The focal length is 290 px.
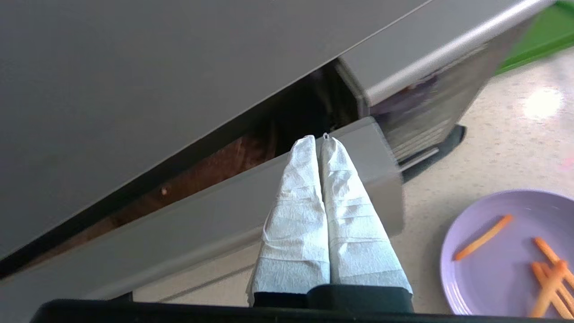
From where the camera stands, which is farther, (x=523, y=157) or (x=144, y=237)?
(x=523, y=157)

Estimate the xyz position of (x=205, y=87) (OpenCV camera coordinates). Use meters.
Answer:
(-0.051, -0.046, 0.177)

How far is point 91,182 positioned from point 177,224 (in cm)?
7.5

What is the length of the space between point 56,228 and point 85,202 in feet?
0.097

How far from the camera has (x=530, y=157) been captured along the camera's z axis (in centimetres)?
37.1

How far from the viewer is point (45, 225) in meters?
0.189

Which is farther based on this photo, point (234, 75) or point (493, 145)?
point (493, 145)

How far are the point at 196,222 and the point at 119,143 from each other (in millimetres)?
81

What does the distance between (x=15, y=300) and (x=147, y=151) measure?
12.3cm

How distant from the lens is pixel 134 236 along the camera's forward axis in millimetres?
166

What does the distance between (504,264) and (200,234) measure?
373 mm

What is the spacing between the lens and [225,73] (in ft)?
0.573

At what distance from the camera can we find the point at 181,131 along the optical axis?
176 millimetres

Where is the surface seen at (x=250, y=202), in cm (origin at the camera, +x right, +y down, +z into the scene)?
(-2.0, 2.1, 15.2)

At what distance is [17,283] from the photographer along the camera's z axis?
0.588 ft

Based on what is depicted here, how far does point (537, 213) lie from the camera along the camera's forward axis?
0.350 meters

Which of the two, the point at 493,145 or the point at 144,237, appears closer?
the point at 144,237

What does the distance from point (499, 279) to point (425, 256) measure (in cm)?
8.3

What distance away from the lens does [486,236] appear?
0.357 metres

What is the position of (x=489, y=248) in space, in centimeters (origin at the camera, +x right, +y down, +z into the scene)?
(24.9, 10.7, 35.5)

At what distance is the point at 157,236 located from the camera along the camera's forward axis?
0.531 ft
